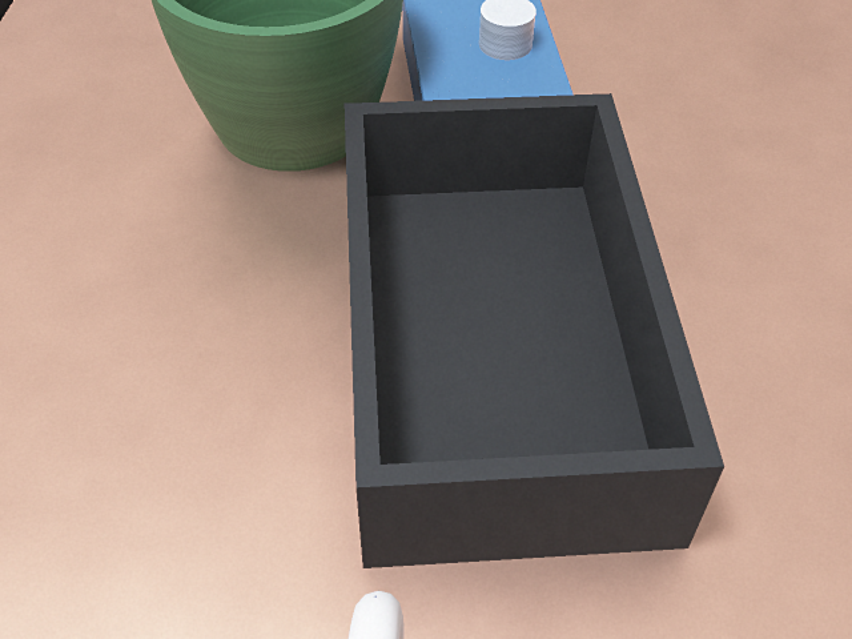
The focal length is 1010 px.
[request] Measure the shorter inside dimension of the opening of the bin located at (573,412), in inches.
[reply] 3.0 inches
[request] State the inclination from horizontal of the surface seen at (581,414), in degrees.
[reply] 0°
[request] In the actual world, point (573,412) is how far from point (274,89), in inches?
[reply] 5.5 inches
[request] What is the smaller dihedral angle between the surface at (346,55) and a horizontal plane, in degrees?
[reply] 83°
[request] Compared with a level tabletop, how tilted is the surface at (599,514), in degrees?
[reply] 90°
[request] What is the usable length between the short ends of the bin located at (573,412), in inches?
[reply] 5.1 inches
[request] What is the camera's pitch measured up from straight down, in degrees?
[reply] 40°
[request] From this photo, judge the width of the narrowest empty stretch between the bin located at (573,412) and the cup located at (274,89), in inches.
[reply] 0.3 inches
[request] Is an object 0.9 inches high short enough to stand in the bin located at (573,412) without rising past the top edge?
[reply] yep
